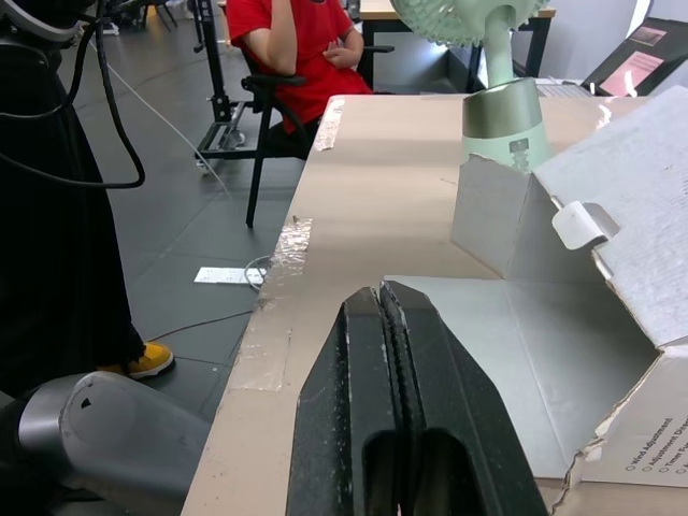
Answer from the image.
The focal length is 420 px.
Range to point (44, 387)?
33.5 centimeters.
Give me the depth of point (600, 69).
109.4 centimeters.
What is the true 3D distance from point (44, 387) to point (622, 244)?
40.5 centimeters.
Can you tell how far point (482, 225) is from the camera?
30.4 centimeters.
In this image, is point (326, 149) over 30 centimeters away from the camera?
Yes.
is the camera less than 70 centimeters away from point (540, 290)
Yes.
